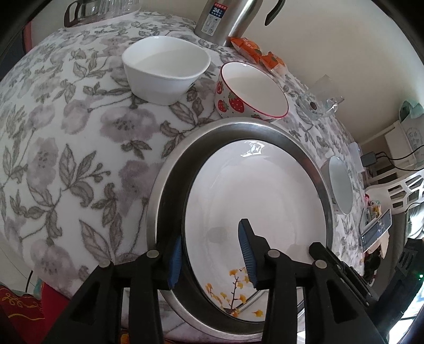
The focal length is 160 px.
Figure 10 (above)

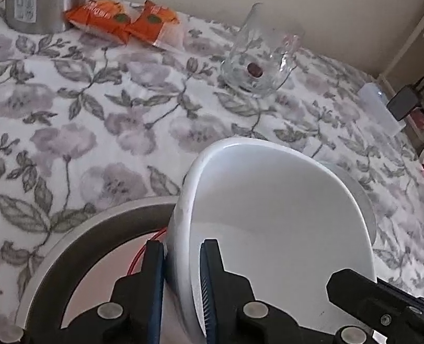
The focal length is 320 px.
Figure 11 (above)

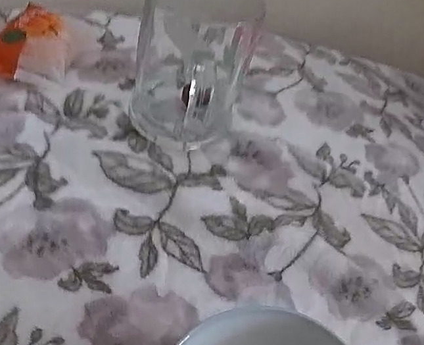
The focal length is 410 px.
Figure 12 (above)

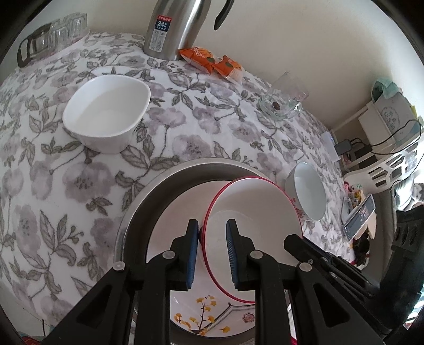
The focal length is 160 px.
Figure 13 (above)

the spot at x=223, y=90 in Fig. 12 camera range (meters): 0.280
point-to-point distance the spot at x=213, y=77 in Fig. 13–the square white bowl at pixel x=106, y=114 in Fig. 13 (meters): 0.257
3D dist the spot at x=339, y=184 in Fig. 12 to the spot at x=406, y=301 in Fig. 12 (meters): 0.109
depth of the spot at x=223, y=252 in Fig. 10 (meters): 0.139
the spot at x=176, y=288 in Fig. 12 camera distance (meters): 0.240
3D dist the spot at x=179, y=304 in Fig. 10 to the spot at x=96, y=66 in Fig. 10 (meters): 0.344
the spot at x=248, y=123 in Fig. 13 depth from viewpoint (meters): 0.322
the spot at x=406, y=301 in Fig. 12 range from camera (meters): 0.267
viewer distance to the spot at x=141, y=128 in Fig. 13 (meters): 0.222
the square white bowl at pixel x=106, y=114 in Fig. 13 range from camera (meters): 0.202
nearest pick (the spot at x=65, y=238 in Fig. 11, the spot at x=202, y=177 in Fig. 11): spot at x=202, y=177 in Fig. 11
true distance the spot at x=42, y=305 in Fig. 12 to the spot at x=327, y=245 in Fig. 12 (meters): 0.196
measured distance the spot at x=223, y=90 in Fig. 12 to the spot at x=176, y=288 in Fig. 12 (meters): 0.138
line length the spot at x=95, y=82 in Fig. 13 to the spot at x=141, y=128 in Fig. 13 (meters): 0.107
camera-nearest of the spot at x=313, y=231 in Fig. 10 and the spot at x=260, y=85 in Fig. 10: spot at x=313, y=231 in Fig. 10
